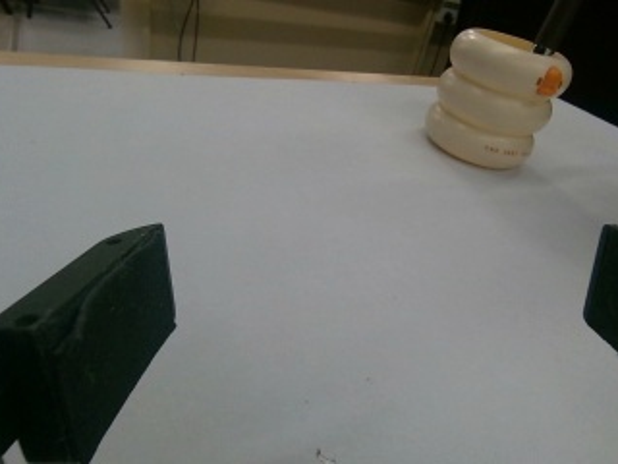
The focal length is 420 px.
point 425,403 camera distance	16.6 cm
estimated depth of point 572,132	51.8 cm
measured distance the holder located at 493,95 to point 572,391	23.9 cm
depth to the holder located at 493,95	33.3 cm
